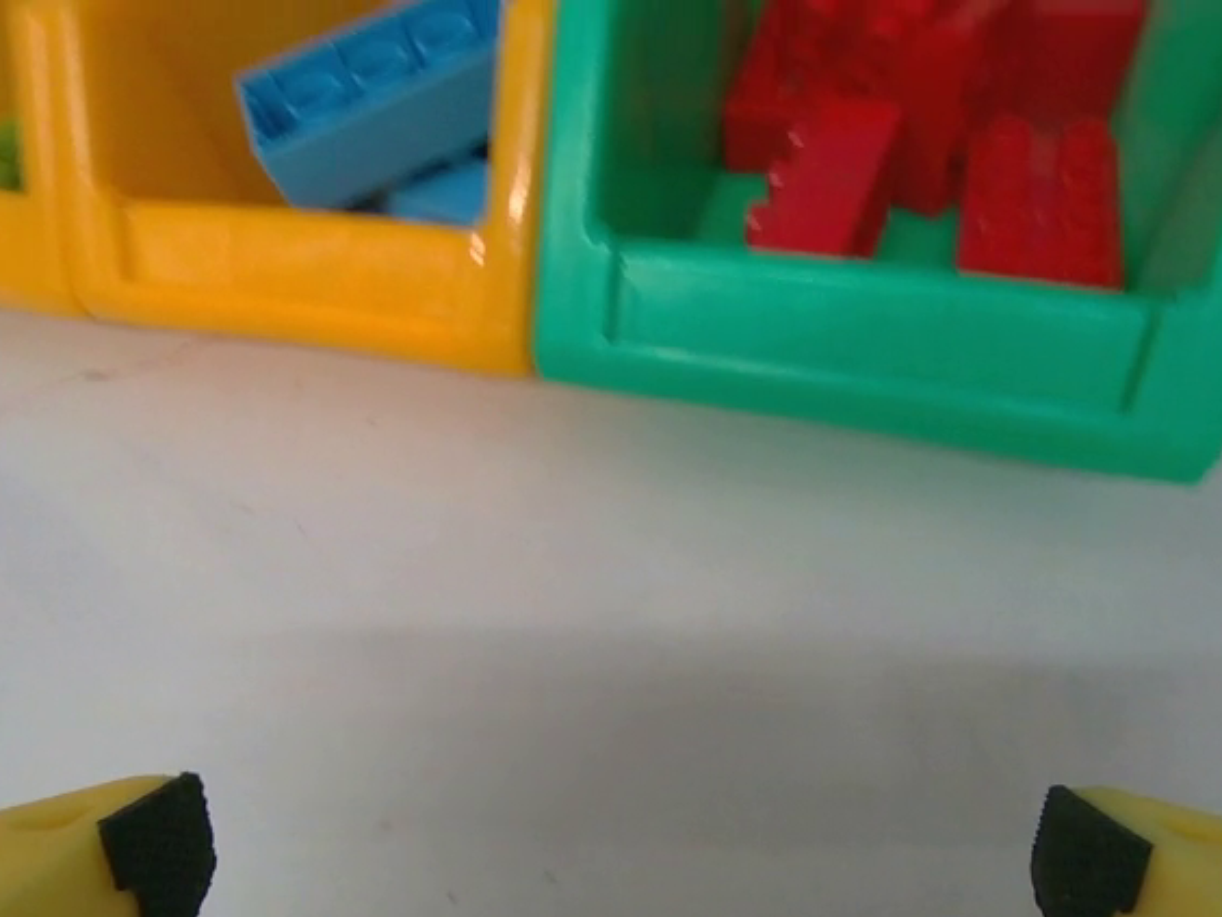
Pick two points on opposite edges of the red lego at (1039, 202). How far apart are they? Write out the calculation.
Real size ≈ 3.2 cm
Edges: (964, 201), (1118, 205)
Apparent size = sqrt((1118 - 964)^2 + (205 - 201)^2) = 154 px
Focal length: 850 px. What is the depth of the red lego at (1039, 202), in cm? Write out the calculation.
Distance = focal length * real size / apparent size = 850 * 3.2 / 154 = 17.7 cm
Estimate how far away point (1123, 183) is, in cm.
18.8
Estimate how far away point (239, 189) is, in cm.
23.2
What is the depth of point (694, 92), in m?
0.197
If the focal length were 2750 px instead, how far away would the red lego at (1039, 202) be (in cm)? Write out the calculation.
Distance = focal length * real size / apparent size = 2750 * 3.2 / 154 = 57.1 cm
